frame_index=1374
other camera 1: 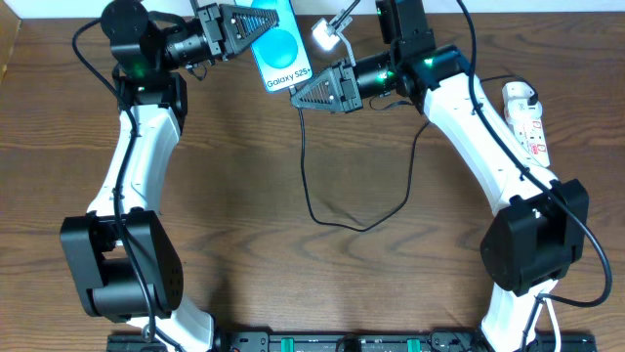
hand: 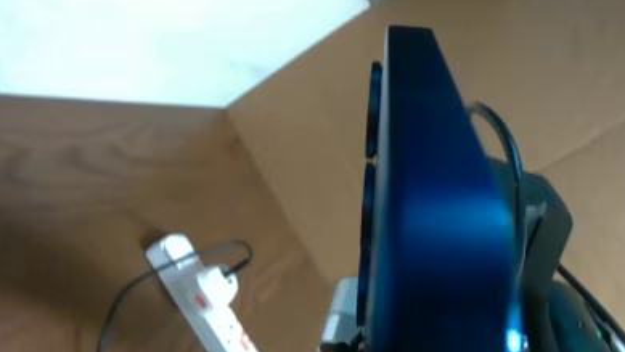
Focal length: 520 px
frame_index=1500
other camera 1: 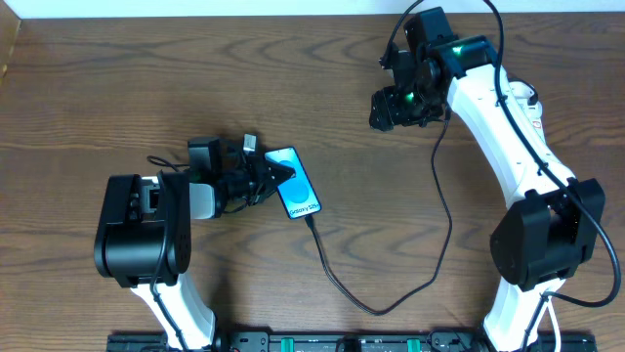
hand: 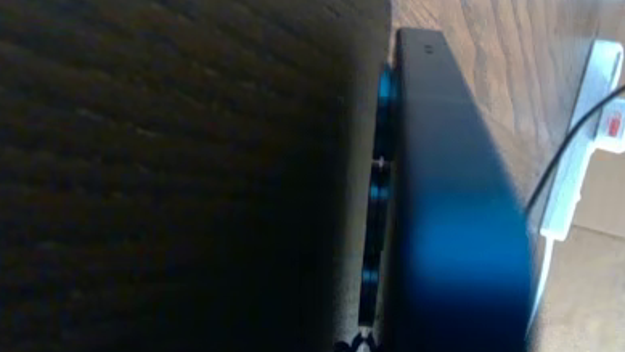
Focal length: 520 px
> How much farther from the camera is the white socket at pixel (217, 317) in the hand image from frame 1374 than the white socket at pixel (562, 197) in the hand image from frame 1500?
15.7 cm.
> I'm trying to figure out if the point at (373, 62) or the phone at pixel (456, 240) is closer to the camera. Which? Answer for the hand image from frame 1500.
The phone at pixel (456, 240).
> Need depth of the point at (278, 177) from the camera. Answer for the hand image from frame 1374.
About 105.2 cm.
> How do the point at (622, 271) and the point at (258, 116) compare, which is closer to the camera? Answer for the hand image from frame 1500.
The point at (258, 116).
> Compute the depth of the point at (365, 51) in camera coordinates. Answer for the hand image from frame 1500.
About 9.1 cm.
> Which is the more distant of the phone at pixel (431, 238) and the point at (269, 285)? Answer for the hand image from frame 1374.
The point at (269, 285).
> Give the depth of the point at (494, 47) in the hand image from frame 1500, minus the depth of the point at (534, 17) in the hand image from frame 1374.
-68.8 cm.
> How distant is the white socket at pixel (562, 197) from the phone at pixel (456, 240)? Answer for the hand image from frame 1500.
About 51.3 cm.
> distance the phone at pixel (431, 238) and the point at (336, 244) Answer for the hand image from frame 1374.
About 99.0 cm.
